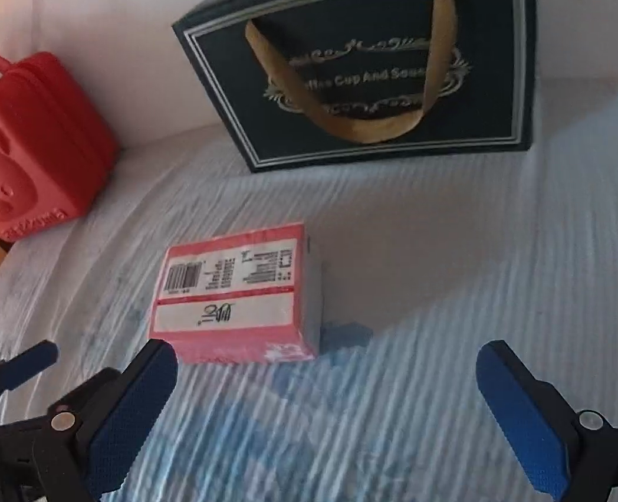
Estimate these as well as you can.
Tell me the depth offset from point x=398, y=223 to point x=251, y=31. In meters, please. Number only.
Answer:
-0.047
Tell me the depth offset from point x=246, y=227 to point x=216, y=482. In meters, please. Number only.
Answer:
-0.123
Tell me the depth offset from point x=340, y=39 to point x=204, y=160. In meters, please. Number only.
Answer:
0.183
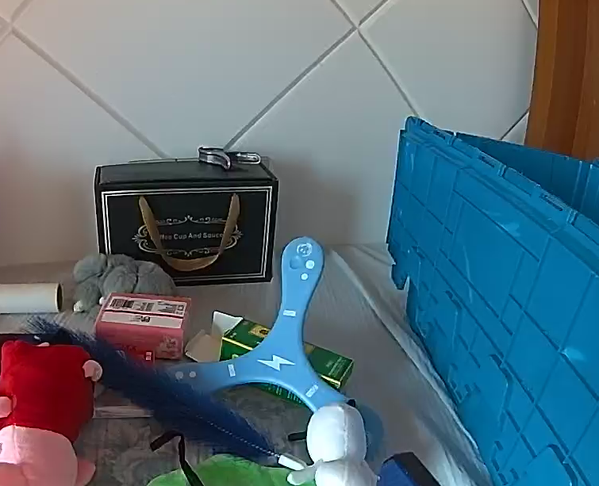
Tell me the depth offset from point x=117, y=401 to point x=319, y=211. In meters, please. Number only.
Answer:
0.467
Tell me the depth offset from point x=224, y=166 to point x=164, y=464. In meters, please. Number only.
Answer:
-0.320
